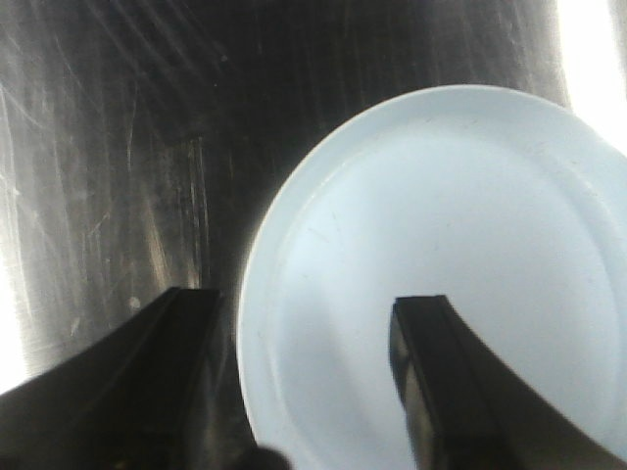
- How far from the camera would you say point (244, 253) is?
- 0.189m
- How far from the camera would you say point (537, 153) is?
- 0.203m
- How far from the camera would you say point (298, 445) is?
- 0.177m
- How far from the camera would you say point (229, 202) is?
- 0.190m
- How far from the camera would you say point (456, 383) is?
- 0.081m
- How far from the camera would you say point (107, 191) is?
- 0.183m
